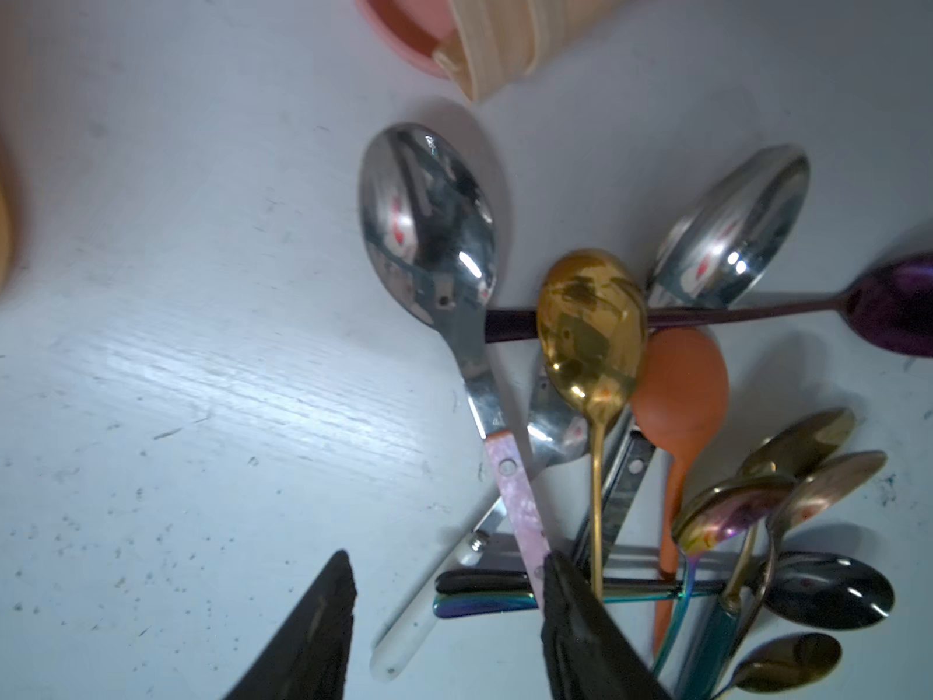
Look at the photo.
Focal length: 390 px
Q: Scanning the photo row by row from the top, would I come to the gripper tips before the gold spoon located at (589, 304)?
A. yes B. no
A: B
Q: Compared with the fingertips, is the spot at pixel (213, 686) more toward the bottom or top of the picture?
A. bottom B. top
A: A
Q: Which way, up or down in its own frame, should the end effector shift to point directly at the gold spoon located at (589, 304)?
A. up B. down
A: A
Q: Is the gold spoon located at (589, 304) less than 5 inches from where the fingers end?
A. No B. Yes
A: B
